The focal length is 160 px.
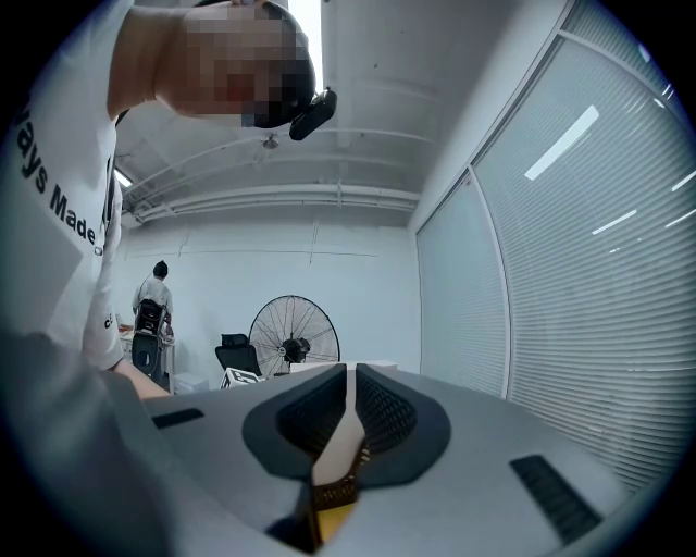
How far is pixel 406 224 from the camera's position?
97.58 inches

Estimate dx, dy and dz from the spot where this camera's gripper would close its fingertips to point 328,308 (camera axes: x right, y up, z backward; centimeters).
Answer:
(-25.2, -32.4, -193.8)

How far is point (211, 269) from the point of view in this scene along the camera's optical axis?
2.168 meters

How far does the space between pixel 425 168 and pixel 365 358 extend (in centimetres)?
248.6

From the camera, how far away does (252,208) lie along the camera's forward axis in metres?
2.523

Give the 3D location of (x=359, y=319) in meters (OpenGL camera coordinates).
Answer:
(0.123, -0.505, -1.998)

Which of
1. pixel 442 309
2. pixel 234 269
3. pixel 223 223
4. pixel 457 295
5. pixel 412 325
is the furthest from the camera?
pixel 223 223

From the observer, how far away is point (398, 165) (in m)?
2.087

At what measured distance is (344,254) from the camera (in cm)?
229.0

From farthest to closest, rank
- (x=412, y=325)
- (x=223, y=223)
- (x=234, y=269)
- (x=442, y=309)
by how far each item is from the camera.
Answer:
(x=223, y=223) → (x=234, y=269) → (x=412, y=325) → (x=442, y=309)

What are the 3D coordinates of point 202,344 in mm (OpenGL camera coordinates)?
(-2168, -972, -1852)

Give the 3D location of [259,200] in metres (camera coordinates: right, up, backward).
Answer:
(-1.270, 1.100, -2.020)

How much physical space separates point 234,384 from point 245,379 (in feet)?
0.129

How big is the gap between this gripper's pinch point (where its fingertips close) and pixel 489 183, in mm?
1393

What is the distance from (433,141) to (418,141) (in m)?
0.643

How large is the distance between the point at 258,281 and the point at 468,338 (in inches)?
97.19

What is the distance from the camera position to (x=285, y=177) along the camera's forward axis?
2.346 metres

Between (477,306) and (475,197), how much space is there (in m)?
0.811

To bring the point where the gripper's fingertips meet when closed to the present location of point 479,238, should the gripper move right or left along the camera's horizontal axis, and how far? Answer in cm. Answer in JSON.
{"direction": "right", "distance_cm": 93.8}

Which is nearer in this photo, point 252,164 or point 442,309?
point 442,309

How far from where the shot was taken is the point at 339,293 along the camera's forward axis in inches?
82.92

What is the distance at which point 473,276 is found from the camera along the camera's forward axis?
1.043 m

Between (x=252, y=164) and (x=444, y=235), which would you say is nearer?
(x=444, y=235)

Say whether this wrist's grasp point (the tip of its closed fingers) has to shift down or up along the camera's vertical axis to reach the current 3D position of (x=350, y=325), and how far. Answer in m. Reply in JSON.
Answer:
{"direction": "down", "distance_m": 0.529}

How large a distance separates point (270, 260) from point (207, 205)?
142.2 cm

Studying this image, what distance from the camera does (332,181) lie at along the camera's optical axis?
2.249 m

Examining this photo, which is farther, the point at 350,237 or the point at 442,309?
the point at 350,237
